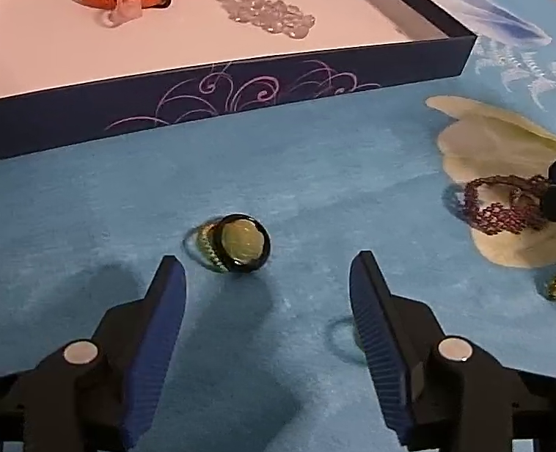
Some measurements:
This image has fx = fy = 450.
The depth of the spot at pixel column 444, row 422 is 7 cm.
The nearer to the camera, of the spot at pixel column 73, row 230 and the spot at pixel column 505, row 50, is the spot at pixel column 73, row 230.
The camera is separated from the spot at pixel column 394, row 98 by 24 cm.
